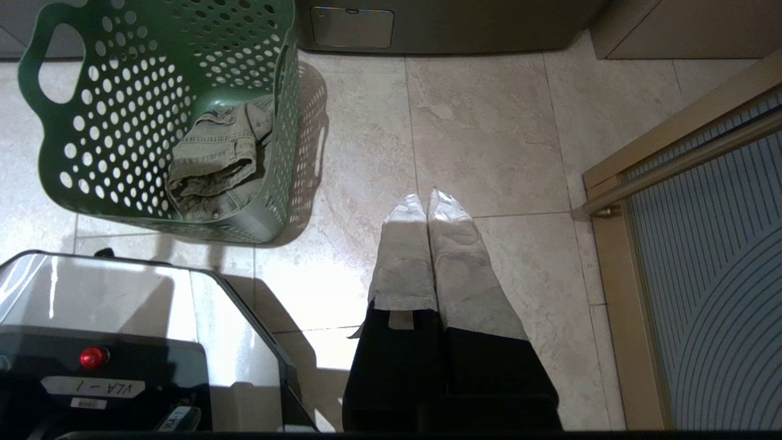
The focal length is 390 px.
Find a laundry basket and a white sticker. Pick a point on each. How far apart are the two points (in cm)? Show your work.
Laundry basket: at (186, 57), depth: about 72.7 cm
White sticker: at (93, 387), depth: about 47.8 cm
Gap in the image plane: about 51.5 cm
Depth gap = 72.7 - 47.8 = 24.9 cm
Distance = sqrt(gap in the image plane^2 + depth gap^2) = sqrt(51.5^2 + 24.9^2) = 57.2 cm
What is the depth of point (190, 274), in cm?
51.4
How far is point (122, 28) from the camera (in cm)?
59.5
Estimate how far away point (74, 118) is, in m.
0.52
